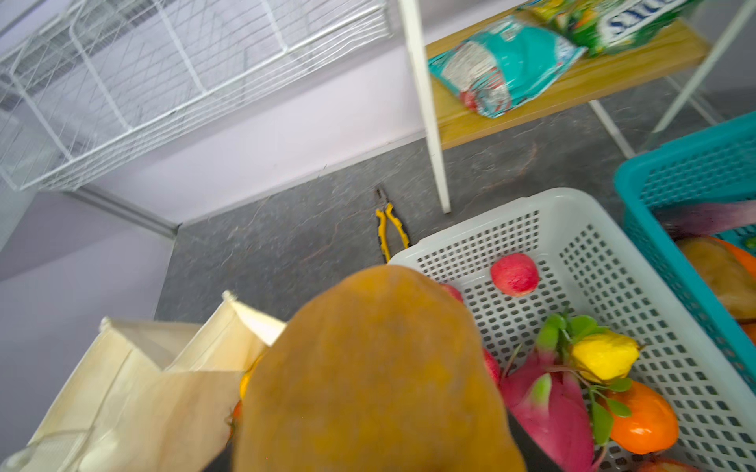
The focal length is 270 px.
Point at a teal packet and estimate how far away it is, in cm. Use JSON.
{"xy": [505, 64], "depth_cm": 30.8}
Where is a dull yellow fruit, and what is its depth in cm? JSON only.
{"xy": [604, 354], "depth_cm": 27.4}
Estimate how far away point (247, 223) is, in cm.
64.7
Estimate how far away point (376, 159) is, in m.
0.586
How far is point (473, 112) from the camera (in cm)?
33.6
